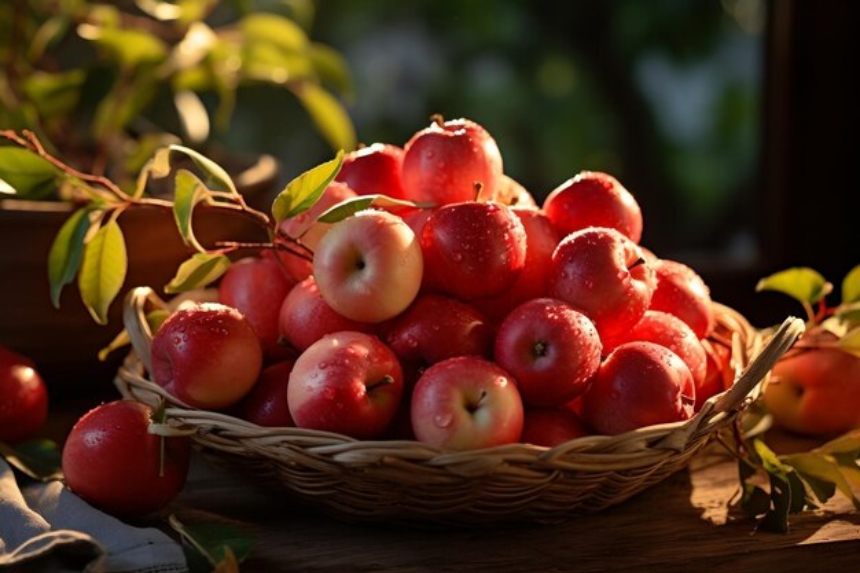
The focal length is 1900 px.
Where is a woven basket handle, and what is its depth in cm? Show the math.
Position in the image: (739, 385)
Edge pixels: (669, 448), (804, 323)
Span in pixels = sqrt((804 - 669)^2 + (448 - 323)^2) = 184 px
Physical span: about 10.9 cm
Distance = focal length * physical span / span in pixels = 1900 * 10.9 / 184 = 112.6 cm
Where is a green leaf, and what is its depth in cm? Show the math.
Position in the image: (361, 205)
Edge pixels: (318, 217), (416, 204)
Span in pixels = sqrt((416 - 318)^2 + (217 - 204)^2) = 99 px
Physical span: about 6.0 cm
Distance = focal length * physical span / span in pixels = 1900 * 6.0 / 99 = 115.2 cm
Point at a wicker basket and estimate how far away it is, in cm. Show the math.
Position in the image: (456, 474)
Edge pixels: (121, 392), (748, 403)
Span in pixels = sqrt((748 - 121)^2 + (403 - 392)^2) = 627 px
Physical span: about 36.6 cm
Distance = focal length * physical span / span in pixels = 1900 * 36.6 / 627 = 110.9 cm
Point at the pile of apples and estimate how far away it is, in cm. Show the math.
Position in the image: (451, 312)
Edge pixels: (162, 324), (710, 304)
Span in pixels = sqrt((710 - 162)^2 + (324 - 304)^2) = 548 px
Physical span: about 33.4 cm
Distance = focal length * physical span / span in pixels = 1900 * 33.4 / 548 = 115.8 cm
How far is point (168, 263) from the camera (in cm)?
142.0
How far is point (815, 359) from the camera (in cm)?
131.1
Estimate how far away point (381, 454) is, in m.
1.065
